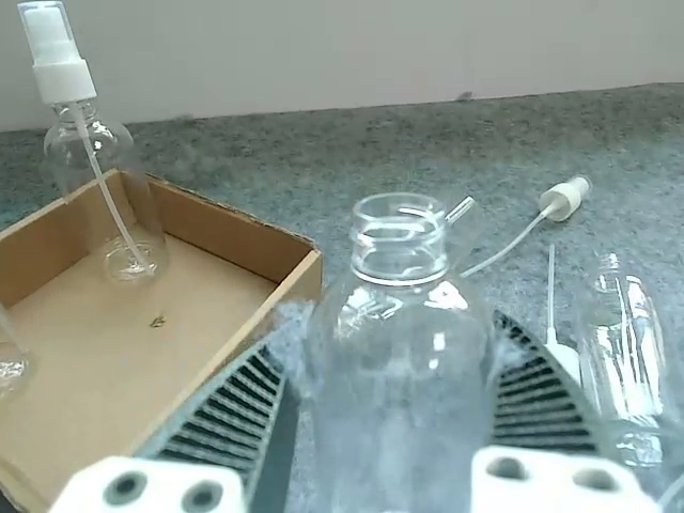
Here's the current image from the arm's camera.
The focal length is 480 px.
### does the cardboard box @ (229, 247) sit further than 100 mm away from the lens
Yes

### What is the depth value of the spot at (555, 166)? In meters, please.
0.387 m

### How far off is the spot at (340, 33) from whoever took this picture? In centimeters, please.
41.0 cm

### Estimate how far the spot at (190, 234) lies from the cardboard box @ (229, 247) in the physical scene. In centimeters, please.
3.1 cm

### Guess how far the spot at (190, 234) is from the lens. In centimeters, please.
30.0 cm

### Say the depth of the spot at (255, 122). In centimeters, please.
43.1 cm

